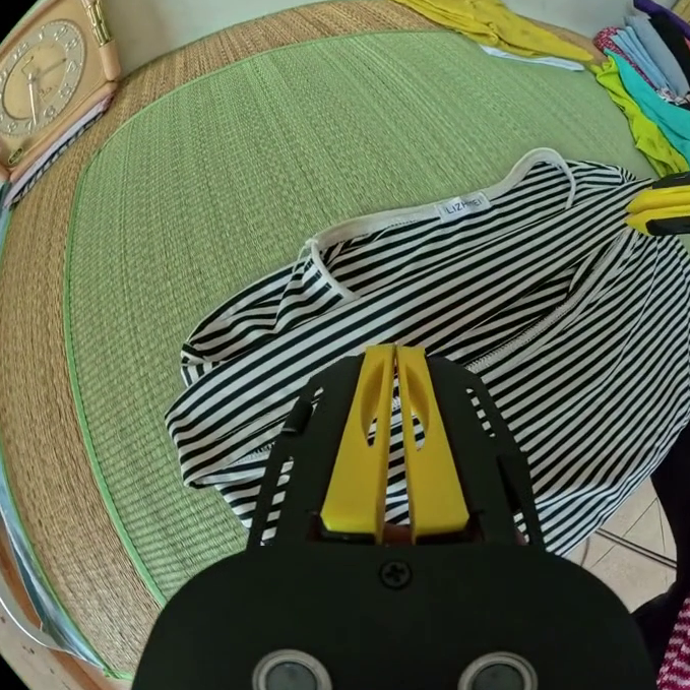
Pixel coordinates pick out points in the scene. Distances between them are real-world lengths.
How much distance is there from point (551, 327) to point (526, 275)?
6.5 centimetres

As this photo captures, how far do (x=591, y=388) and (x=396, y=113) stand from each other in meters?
0.473

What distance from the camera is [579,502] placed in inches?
7.91

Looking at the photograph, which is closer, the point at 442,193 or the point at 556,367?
the point at 556,367

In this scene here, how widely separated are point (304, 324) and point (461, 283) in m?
0.164

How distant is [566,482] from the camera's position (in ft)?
0.677

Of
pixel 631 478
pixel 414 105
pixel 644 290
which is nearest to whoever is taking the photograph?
pixel 631 478

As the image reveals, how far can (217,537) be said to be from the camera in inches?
9.69

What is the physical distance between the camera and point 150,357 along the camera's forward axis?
0.293 m

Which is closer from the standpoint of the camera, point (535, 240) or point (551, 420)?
point (551, 420)

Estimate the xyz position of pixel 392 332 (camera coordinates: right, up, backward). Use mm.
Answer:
(44, 12, -262)

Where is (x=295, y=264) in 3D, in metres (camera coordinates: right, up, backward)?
(-0.054, 0.085, -0.297)

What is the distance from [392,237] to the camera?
296 mm

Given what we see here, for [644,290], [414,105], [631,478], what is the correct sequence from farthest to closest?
[414,105] > [644,290] > [631,478]

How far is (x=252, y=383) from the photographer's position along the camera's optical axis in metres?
0.256

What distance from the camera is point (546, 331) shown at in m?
0.250

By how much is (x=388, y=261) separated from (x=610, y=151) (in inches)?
23.05

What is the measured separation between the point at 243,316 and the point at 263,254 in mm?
77

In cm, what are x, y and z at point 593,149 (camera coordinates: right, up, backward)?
(46.1, 40.1, -33.6)

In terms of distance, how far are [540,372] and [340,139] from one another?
39.3 centimetres

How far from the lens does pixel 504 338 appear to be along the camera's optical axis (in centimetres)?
25.5

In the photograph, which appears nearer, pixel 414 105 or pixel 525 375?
pixel 525 375

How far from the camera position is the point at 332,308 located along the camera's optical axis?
0.901 feet
